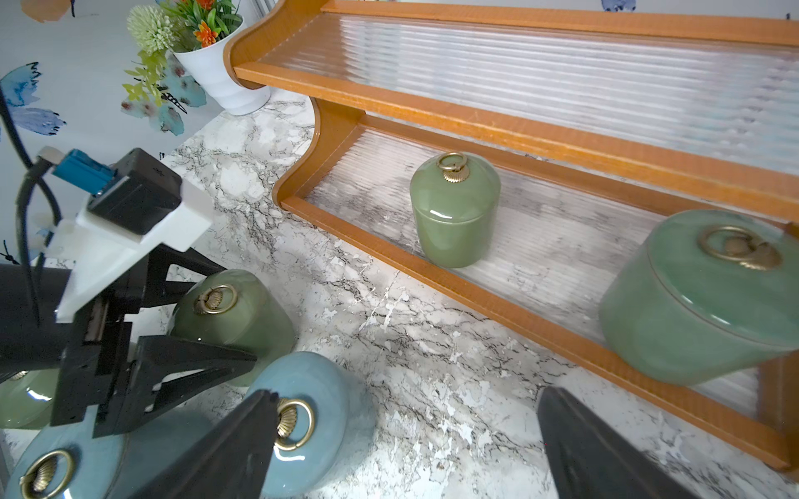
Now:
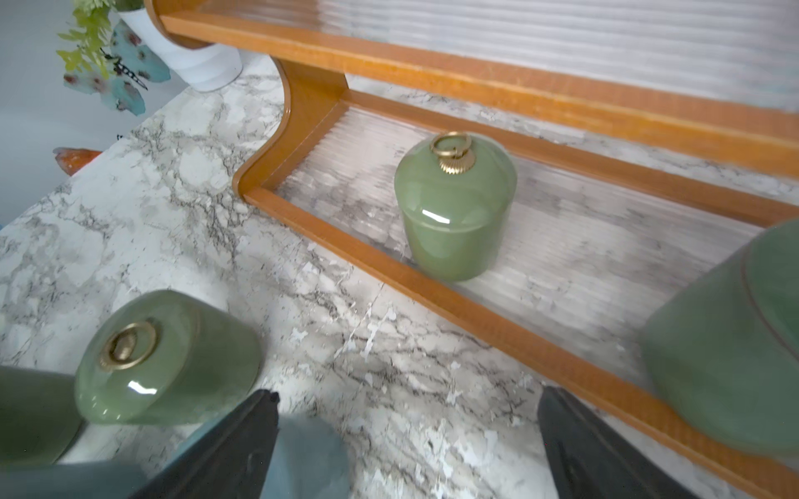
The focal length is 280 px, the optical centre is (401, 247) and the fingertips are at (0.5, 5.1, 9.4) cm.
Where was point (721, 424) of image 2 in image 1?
[648, 360]
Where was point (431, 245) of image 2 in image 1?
[437, 238]
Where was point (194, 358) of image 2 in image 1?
[257, 319]
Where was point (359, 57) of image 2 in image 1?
[389, 104]
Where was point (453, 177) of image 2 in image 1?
[454, 185]
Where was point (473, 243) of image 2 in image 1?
[469, 235]
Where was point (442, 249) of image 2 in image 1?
[446, 241]
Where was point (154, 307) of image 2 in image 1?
[232, 278]
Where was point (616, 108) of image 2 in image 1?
[549, 141]
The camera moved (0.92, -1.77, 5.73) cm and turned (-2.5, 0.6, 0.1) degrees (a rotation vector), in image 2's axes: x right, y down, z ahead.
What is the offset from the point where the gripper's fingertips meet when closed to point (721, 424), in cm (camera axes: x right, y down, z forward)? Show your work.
Same point in image 1: (648, 360)
Lens distortion: small
Without the rotation = (648, 360) rotated by (2.5, -0.6, -0.1) degrees = (639, 345)
Shift in x = 639 − 721 = -82 px
Pixels from centre = 639 − 401 = 238 px
Depth = (focal length × move right − pixels from centre × move ahead) ÷ shift = (280 × 0.92 − 238 × 5.73) ÷ (-82) = (257.6 − 1363.74) ÷ (-82) = -1106.14 ÷ (-82) = 13.5 cm
Right of the camera ≈ 15.5 cm
Down from the camera ≈ 8.1 cm
Offset = (right, down, depth) − fingertips = (15.5, 8.1, 13.5) − (0.5, 5.1, 9.4) = (15.0, 3.0, 4.1) cm
Between the fingers? no
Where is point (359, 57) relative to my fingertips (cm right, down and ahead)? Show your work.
Same point in image 1: (389, 104)
Lens distortion: small
Without the rotation = (389, 104) rotated by (2.5, -0.6, -0.1) degrees = (385, 88)
Shift in y = 88 − 57 = 31 px
Pixels from centre = 88 − 247 = -159 px
Depth = (focal length × move down − pixels from centre × move ahead) ÷ shift = (280 × (-1.77) − (-159) × 5.73) ÷ 31 = (-495.6 − (-911.07)) ÷ 31 = 415.47 ÷ 31 = 13.4 cm
Right of the camera ≈ -2.0 cm
Down from the camera ≈ -8.5 cm
Offset = (right, down, depth) − fingertips = (-2.0, -8.5, 13.4) − (0.5, 5.1, 9.4) = (-2.5, -13.6, 4.0) cm
Between the fingers? no
